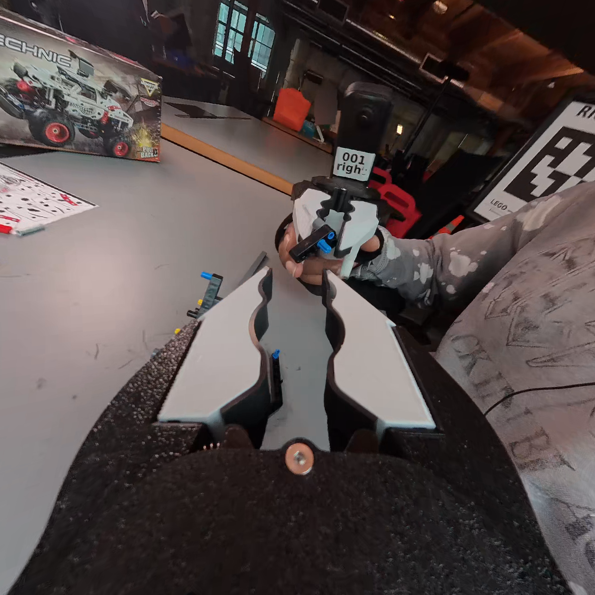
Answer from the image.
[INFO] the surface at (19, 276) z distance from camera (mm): 216
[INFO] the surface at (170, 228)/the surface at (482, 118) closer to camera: surface at (170, 228)
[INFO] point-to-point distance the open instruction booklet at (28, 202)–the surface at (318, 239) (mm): 358
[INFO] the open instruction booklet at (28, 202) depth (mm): 288
